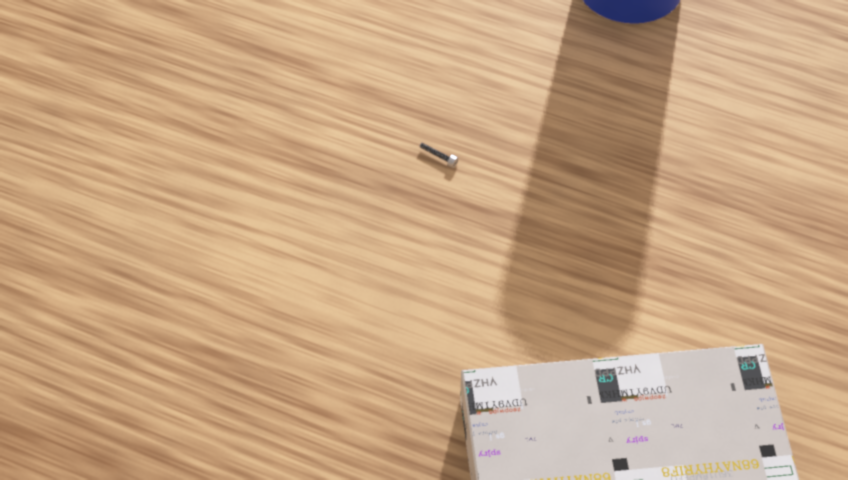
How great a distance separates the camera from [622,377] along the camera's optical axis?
25.95 inches

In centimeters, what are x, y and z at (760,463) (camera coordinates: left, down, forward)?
(-13.1, 8.7, 63.7)

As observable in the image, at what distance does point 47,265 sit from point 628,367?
25.7 centimetres

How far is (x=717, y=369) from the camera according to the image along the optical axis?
662 mm

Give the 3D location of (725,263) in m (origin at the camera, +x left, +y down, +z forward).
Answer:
(-0.133, 0.010, 0.722)

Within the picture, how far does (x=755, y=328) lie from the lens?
702 millimetres

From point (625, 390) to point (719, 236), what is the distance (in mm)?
109

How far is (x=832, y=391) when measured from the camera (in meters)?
0.684

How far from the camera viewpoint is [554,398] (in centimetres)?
65.3

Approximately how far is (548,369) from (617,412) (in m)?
0.033

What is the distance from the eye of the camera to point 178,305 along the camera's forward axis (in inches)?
27.81

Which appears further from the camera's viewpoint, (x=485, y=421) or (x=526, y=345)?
(x=526, y=345)

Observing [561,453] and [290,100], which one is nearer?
[561,453]

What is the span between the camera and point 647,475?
0.634 m

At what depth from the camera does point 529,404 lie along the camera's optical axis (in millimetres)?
652

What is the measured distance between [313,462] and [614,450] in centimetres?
12.1

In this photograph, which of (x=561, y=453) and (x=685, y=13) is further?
(x=685, y=13)
